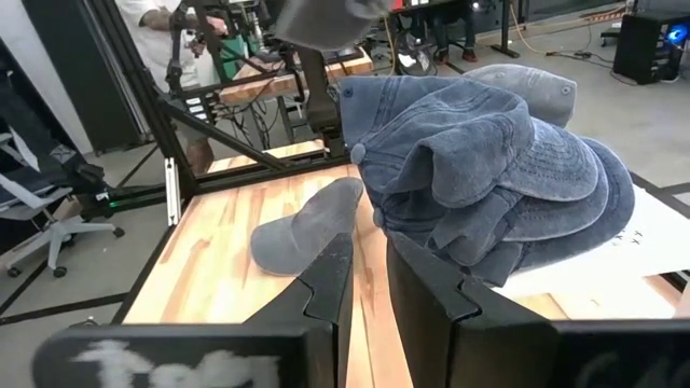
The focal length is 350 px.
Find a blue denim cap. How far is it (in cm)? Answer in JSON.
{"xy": [451, 138], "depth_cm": 19.7}
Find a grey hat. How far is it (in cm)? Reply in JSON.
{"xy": [291, 238], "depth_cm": 56.0}
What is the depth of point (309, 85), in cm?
72.1
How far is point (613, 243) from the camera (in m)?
0.283
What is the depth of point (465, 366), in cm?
5.8
